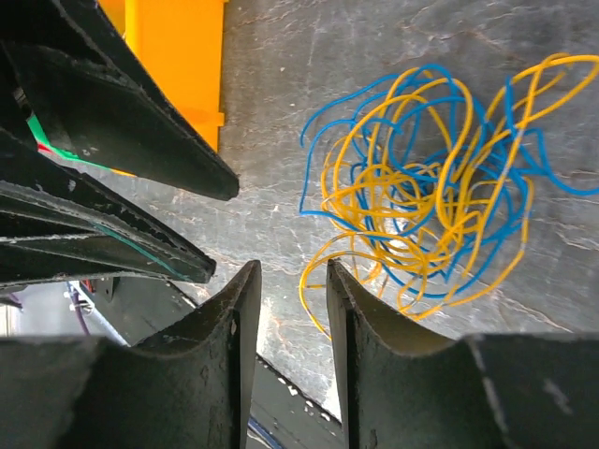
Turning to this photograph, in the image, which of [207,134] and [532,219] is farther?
[207,134]

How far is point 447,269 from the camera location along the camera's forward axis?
0.197m

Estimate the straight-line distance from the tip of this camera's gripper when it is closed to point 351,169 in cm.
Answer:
9.7

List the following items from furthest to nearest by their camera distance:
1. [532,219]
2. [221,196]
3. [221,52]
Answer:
[221,52] → [532,219] → [221,196]

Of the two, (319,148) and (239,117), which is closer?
(319,148)

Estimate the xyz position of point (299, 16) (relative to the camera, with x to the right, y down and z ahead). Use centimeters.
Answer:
(0.1, -13.5, 23.5)

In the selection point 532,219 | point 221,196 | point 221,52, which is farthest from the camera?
point 221,52

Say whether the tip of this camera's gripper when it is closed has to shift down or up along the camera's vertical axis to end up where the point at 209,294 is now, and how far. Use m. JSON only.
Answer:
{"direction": "down", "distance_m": 0.044}

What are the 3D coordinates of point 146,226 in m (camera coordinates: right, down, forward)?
(-0.044, 0.001, 0.106)

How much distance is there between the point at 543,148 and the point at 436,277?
8.2cm

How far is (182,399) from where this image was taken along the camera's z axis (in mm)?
52

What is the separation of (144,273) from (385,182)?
0.409 ft

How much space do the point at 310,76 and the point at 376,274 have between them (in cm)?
13.3

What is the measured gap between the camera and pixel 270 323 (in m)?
0.288

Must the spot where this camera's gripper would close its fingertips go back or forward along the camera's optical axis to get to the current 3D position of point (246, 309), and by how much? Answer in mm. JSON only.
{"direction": "back", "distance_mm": 50}

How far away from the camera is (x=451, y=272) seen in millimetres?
197

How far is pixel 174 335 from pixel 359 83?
18.5cm

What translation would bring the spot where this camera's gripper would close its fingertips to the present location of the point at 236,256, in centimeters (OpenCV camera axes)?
(-4.9, 0.8, 15.3)

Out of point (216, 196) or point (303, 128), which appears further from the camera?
point (303, 128)

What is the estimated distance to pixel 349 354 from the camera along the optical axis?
3.21 inches

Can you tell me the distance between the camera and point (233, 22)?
0.270 metres

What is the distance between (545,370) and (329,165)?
20.8cm

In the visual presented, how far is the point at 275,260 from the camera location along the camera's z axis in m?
0.276

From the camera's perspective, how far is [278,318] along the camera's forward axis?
0.281 metres

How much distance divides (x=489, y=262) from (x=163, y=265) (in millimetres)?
156

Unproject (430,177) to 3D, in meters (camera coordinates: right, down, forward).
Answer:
(0.068, -0.025, 0.188)

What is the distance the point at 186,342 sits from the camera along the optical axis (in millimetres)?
72
